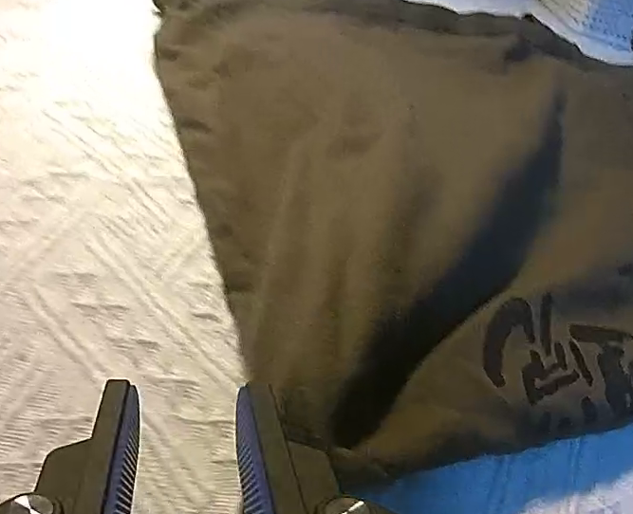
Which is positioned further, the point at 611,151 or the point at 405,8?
the point at 405,8

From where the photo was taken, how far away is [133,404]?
0.349 feet

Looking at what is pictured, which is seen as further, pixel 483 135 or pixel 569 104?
pixel 569 104

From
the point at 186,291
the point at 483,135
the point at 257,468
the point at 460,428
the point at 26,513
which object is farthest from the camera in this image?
the point at 483,135

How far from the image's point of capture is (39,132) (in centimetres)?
23.2

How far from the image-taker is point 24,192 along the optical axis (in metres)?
0.21

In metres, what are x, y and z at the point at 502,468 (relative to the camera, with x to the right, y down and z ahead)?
(0.067, 0.071, 0.185)

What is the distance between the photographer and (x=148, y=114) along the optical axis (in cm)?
26.3

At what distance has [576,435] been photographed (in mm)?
194

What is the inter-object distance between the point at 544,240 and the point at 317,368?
0.15 meters

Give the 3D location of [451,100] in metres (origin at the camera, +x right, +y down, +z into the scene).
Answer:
(0.080, -0.088, 0.322)

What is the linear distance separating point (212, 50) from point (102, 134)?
87 mm

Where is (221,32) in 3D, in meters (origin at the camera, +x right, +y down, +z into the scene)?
(-0.050, -0.128, 0.313)

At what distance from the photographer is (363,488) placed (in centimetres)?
15.8

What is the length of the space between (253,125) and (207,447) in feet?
0.48

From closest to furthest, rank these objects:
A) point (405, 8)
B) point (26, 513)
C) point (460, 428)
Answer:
point (26, 513) < point (460, 428) < point (405, 8)

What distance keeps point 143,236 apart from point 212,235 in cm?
2.6

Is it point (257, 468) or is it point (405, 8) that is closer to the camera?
point (257, 468)

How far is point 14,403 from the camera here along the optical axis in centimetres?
15.2

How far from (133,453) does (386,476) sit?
0.272 feet

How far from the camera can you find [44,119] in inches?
9.39

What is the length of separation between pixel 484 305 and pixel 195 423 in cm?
11.2

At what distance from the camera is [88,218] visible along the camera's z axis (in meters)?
0.21
